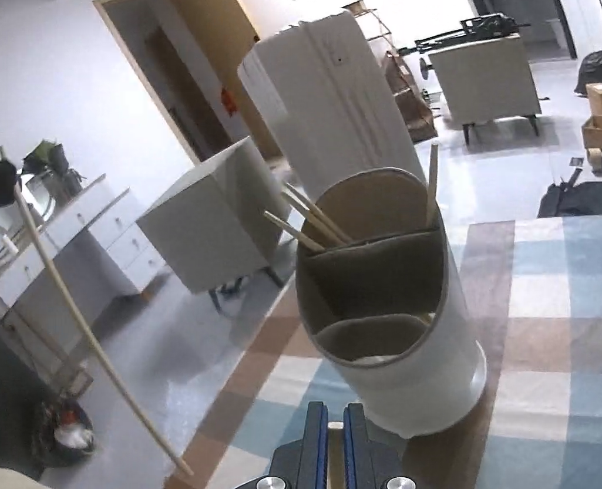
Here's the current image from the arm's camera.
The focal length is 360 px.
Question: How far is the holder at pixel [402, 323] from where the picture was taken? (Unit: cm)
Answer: Roughly 22.0 centimeters.

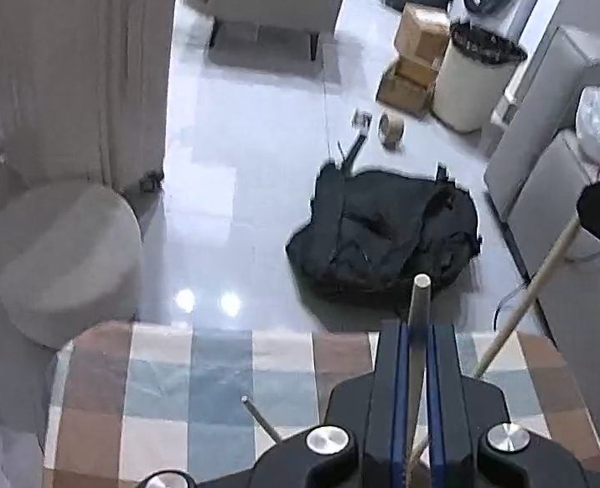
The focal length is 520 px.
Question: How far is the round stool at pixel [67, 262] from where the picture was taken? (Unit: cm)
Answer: Roughly 75.0 centimeters.

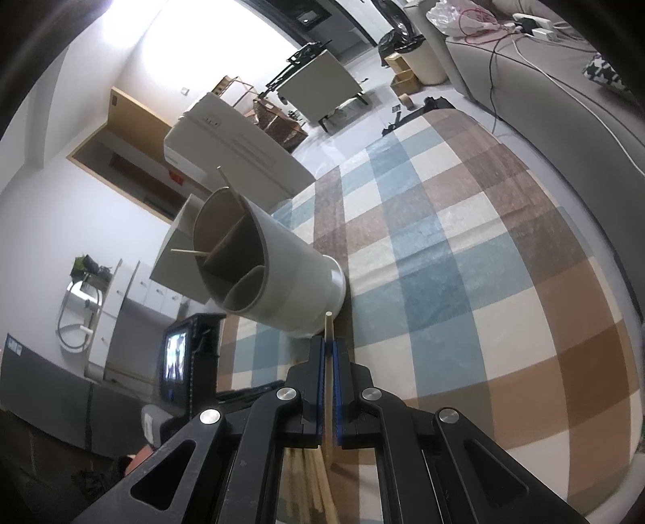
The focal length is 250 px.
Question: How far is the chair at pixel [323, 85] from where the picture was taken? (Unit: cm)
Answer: Roughly 121.5 centimeters.

